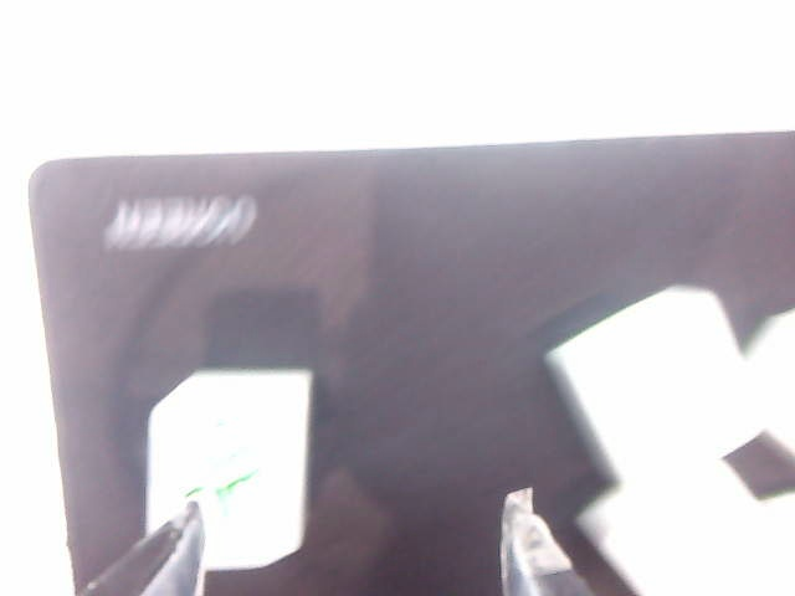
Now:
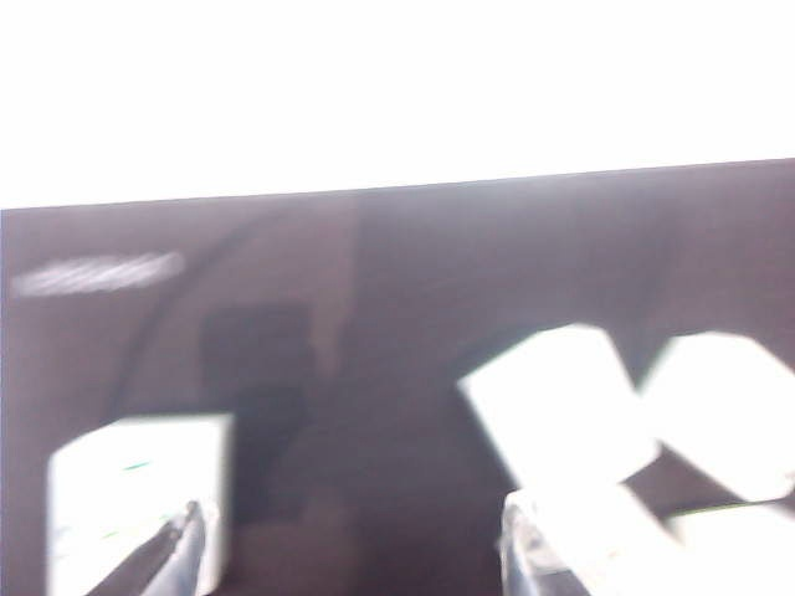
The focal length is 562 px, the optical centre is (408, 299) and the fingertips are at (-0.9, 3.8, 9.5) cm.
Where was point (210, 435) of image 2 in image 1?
[299, 390]
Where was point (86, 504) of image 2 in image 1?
[185, 457]
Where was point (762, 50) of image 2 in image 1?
out of view
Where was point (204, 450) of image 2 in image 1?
[294, 407]
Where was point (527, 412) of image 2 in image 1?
[629, 385]
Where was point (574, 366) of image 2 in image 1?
[686, 335]
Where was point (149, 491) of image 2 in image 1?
[243, 447]
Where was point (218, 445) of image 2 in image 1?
[307, 402]
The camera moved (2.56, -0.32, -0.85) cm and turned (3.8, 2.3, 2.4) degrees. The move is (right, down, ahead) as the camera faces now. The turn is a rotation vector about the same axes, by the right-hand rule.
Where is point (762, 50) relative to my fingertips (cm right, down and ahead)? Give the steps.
Same point in image 1: out of view, so can't triangulate
Depth by eye ~ 19.1 cm
Right of the camera = (x - centre x) * depth / focal length = (762 - 408) * 19.1 / 562 = 12.0 cm
Down from the camera = (y - centre y) * depth / focal length = (50 - 299) * 19.1 / 562 = -8.5 cm
From the fingertips = (right, down, depth) - fingertips = (12.0, -8.5, 19.1) - (-0.9, 3.8, 9.5) = (12.9, -12.3, 9.6) cm
Would closing now pinch that exact spot? no
